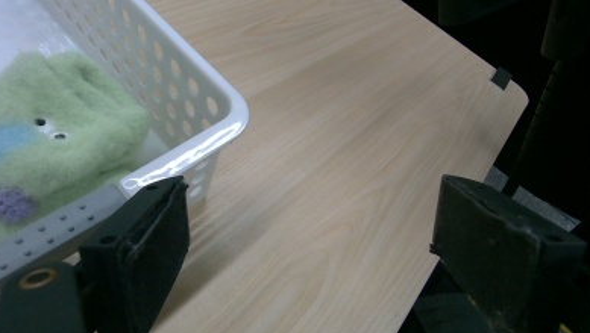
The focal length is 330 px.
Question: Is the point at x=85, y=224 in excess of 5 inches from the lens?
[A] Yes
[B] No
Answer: B

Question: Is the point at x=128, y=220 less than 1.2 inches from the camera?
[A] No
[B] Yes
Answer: A

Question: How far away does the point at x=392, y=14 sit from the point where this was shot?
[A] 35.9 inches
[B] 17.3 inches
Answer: B

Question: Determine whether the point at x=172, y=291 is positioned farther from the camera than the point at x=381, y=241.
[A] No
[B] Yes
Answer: A

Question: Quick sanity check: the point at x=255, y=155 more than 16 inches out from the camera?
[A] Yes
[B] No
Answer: B

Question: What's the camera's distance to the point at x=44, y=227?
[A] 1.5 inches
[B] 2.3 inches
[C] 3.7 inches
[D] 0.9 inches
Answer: C

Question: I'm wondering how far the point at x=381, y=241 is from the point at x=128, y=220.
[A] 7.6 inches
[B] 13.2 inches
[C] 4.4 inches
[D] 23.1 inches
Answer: A

